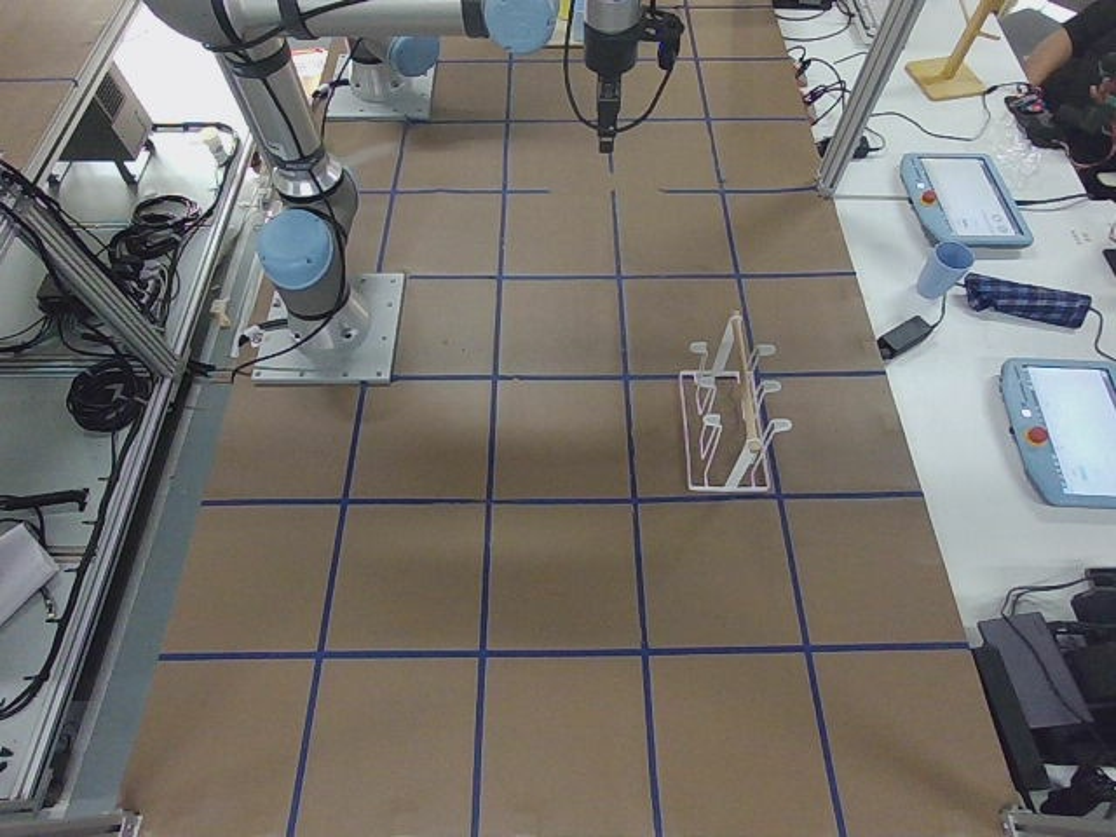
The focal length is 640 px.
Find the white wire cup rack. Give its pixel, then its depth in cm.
(728, 438), 111.5 cm
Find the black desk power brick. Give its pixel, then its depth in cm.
(909, 332), 129.2 cm
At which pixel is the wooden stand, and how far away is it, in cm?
(939, 79), 171.5 cm
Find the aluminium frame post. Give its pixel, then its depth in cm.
(895, 35), 110.3 cm
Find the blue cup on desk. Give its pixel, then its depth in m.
(947, 260), 1.304 m
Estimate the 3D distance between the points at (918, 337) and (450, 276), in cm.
95.0
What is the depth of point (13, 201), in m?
1.381
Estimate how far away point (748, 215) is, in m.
1.384
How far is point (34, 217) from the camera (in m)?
1.439
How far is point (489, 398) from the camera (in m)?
1.159
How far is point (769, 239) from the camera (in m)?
1.349
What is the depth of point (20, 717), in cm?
150.0
